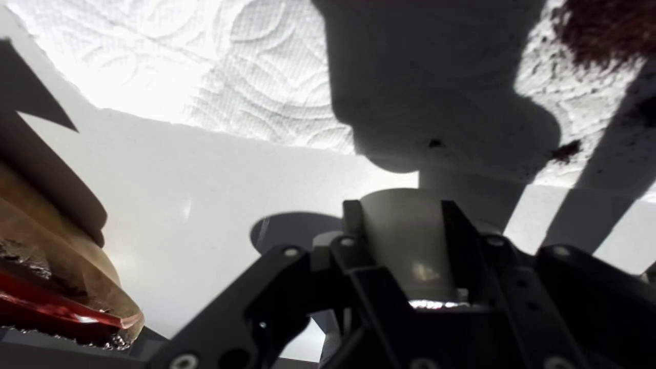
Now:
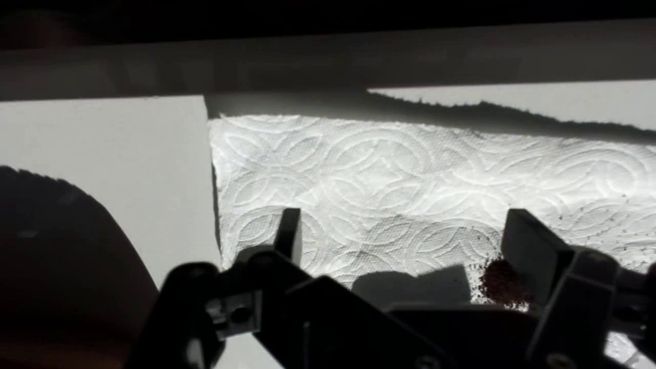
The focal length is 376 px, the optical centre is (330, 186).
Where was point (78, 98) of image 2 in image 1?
out of view
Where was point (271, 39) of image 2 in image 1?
out of view
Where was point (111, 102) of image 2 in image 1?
out of view
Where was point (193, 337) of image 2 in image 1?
on the gripper
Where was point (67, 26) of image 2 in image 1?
out of view
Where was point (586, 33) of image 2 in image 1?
out of view
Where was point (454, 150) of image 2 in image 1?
out of view
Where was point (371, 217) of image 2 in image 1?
out of view
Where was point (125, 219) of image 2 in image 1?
out of view
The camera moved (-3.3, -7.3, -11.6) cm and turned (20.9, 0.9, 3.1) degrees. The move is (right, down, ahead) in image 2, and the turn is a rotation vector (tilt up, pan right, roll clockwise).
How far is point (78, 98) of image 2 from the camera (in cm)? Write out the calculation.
In image 1: out of view, so can't triangulate
Estimated depth ≈ 19.0 cm
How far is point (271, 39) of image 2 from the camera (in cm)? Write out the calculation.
In image 1: out of view, so can't triangulate
Estimated depth ≈ 16.7 cm
